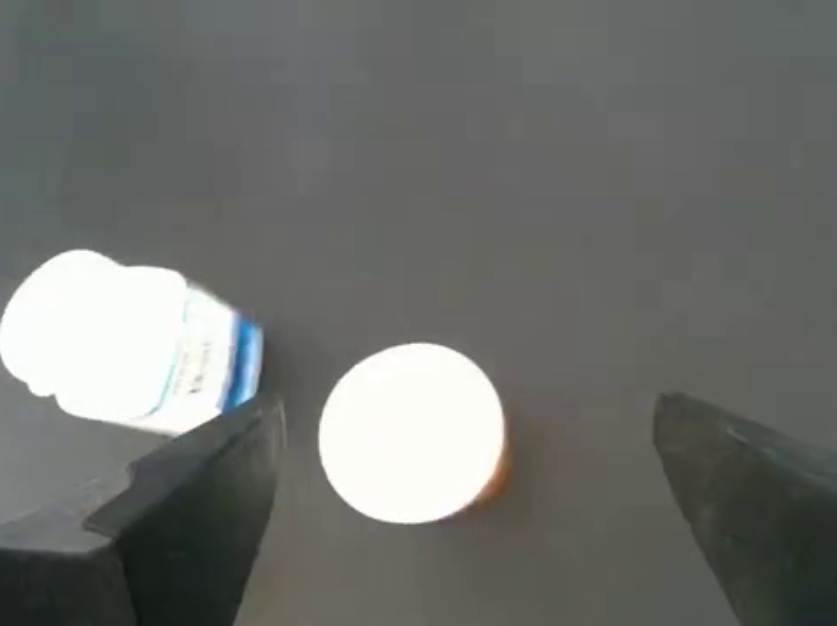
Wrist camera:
- Does reaching the white cap seen at (413, 418) mean moving the hand left or right?
a: right
b: left
- b: left
- Determine if the end effector, advanced 5 cm along its pointing direction, would still be short of the white cap seen at (413, 418).
a: Yes
b: No
- b: No
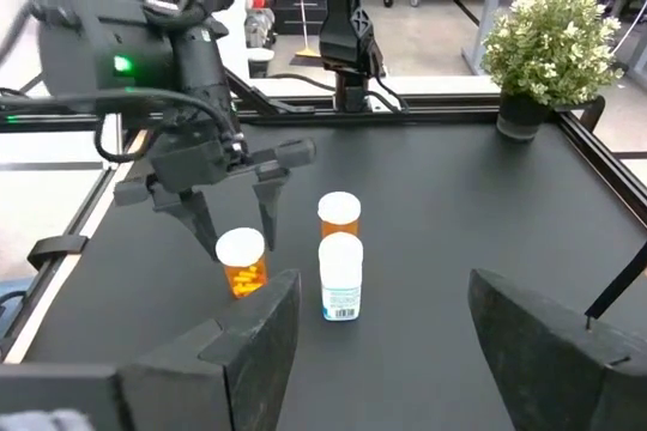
- Does reaching the round white cap seen at (340, 247) mean moving the hand left or right?
a: left
b: right
- a: left
- Determine if the end effector, advanced 44 cm along its pointing direction, would still be short of the round white cap seen at (340, 247).
a: Yes
b: No
- b: No
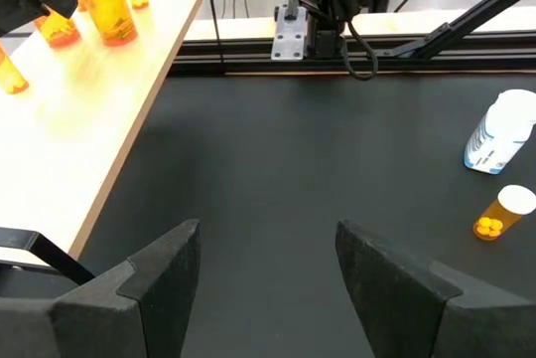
- Does reaching the white cap seen at (516, 198) mean moving the hand left or right?
a: left
b: right
- b: right
- Determine if the end effector, advanced 40 cm along its pointing direction, would still be short of the orange bottle seen at (55, 26).
a: Yes
b: No
- b: No
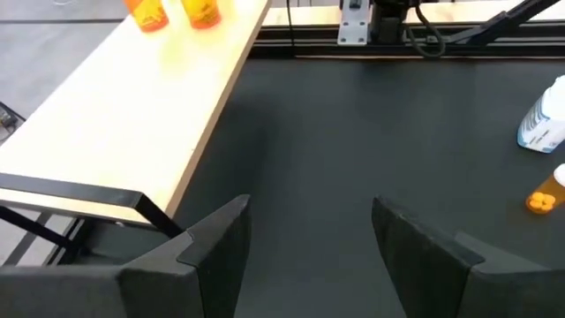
- Does reaching the orange bottle seen at (146, 21) mean moving the hand left or right?
a: left
b: right
- a: left
- Determine if the end effector, advanced 40 cm along its pointing direction, would still be short of the orange bottle seen at (146, 21).
a: Yes
b: No
- b: No
